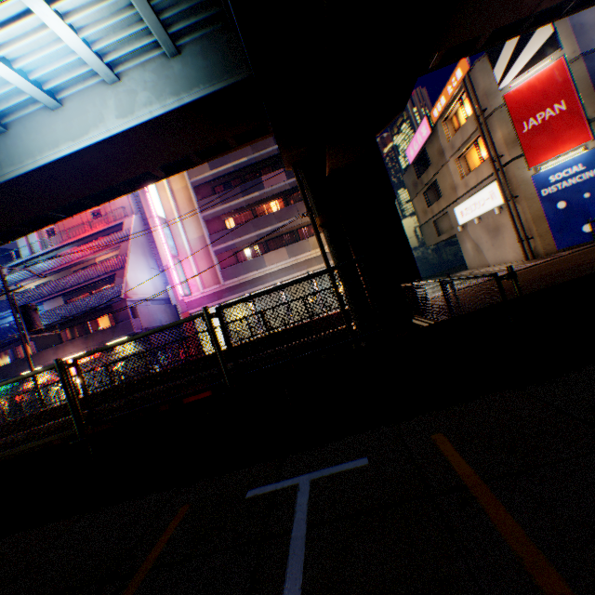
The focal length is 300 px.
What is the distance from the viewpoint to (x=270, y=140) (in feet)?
82.7

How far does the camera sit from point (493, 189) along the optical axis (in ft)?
61.4

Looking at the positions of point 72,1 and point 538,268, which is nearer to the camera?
point 72,1

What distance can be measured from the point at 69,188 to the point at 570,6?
1920 cm

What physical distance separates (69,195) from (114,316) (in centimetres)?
2060

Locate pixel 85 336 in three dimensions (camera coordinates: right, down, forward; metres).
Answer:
(-18.74, 3.42, 26.36)

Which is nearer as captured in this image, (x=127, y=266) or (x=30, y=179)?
(x=30, y=179)

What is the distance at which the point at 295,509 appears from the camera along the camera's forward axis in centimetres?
282

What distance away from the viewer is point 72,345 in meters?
26.5

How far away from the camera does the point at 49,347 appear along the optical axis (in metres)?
26.8

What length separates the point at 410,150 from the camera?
28.5 metres

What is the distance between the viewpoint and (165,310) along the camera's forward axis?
31.6 meters

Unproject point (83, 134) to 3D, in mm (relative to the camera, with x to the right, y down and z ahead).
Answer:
(-5760, -4385, 7996)

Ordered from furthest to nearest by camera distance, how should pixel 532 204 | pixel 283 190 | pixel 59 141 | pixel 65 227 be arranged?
pixel 65 227 > pixel 283 190 > pixel 532 204 > pixel 59 141

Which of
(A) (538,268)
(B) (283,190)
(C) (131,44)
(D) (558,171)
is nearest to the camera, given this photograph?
(C) (131,44)

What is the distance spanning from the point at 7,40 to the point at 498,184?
21688 mm

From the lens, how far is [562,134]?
1502cm

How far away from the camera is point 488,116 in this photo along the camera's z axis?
1731cm

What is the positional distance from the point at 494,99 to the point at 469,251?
443 inches

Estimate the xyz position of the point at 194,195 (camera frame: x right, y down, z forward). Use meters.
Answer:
(-8.92, -8.84, 25.84)

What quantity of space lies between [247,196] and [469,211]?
57.5ft

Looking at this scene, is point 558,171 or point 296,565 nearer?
point 296,565

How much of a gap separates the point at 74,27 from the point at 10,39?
4.40 ft
